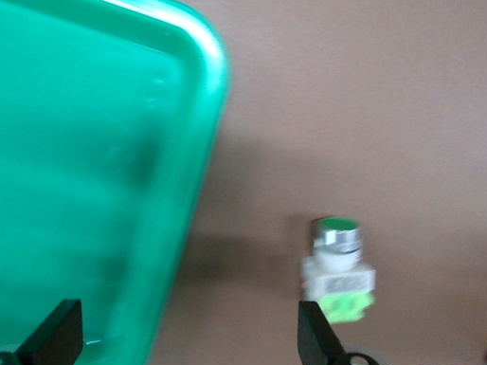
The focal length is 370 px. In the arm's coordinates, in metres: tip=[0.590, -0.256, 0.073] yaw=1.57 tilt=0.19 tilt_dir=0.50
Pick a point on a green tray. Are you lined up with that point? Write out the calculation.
Green tray: at (66, 87)
Going straight down, the gripper lands at: (187, 236)
Gap right in the image ≈ -0.065 m
Gap up in the image ≈ 0.096 m
Image right, in the arm's axes = (cos(yaw), sin(yaw)) = (cos(1.57), sin(1.57)) = (0.001, 1.000)
Image up, in the arm's axes = (-sin(yaw), cos(yaw)) = (-1.000, 0.001)
Move = gap right · image right + gap up · image up = -0.065 · (0.001, 1.000) + 0.096 · (-1.000, 0.001) = (-0.096, -0.065) m
Goal = tip + move = (0.590, -0.256) + (-0.096, -0.065) = (0.494, -0.321) m
Length of the move = √((-0.096)² + (-0.065)²) = 0.116 m
Lined up (within 0.02 m)? 0.116 ≥ 0.02, so no
